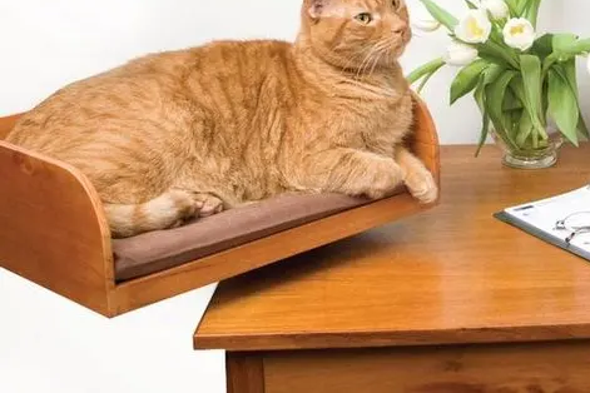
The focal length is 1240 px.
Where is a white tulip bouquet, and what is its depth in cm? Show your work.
Location: (517, 60)
Edge pixels: (470, 0), (578, 140)
Span in pixels = sqrt((578 - 470)**2 + (140 - 0)**2) = 177 px
Actual span ~ 27.3 cm
Depth = focal length * actual span / span in pixels = 1240 * 27.3 / 177 = 191.3 cm
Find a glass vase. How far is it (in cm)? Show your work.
Location: (530, 152)
Edge pixels: (502, 153), (559, 150)
Span in pixels = sqrt((559 - 502)**2 + (153 - 150)**2) = 57 px
Actual span ~ 8.9 cm
Depth = focal length * actual span / span in pixels = 1240 * 8.9 / 57 = 193.6 cm
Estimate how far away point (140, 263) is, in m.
1.406
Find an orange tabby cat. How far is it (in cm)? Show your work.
Location: (248, 115)
Edge pixels: (11, 142), (402, 78)
Span in pixels = sqrt((402 - 11)**2 + (142 - 78)**2) = 396 px
Actual span ~ 53.3 cm
Depth = focal length * actual span / span in pixels = 1240 * 53.3 / 396 = 166.9 cm
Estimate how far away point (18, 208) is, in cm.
147.8
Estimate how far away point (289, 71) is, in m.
1.735
